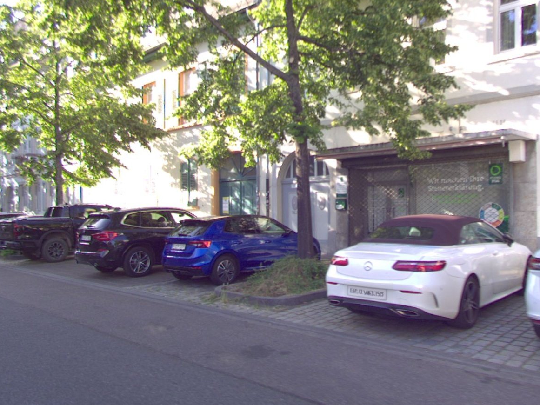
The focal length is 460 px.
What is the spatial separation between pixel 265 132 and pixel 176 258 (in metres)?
4.49

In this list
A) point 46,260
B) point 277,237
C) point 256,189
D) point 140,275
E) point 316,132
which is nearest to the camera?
point 316,132

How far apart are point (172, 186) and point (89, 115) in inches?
196

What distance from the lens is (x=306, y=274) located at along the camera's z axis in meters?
8.87

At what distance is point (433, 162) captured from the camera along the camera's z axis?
40.7ft

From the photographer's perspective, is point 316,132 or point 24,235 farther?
point 24,235

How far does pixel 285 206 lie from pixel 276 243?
6.28m

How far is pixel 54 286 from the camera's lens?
10733mm

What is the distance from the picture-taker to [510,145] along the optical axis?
10.3 metres

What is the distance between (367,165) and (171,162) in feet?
35.3

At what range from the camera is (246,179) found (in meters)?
18.4

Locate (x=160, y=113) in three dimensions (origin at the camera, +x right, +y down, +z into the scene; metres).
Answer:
(-5.09, -4.06, 22.25)

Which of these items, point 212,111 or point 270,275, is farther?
point 212,111

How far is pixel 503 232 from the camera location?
7.20 metres

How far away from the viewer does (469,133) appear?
11733mm

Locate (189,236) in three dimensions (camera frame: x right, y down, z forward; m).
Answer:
(-1.66, 0.69, 9.71)

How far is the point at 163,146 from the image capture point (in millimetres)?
22160

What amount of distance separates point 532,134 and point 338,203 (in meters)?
5.96

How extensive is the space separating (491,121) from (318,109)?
4.41m

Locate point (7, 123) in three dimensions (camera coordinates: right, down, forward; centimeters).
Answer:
(-942, -278, 1752)

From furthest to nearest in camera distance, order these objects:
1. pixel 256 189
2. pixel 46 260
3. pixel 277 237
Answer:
pixel 256 189 > pixel 46 260 > pixel 277 237

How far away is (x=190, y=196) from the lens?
20.5 meters
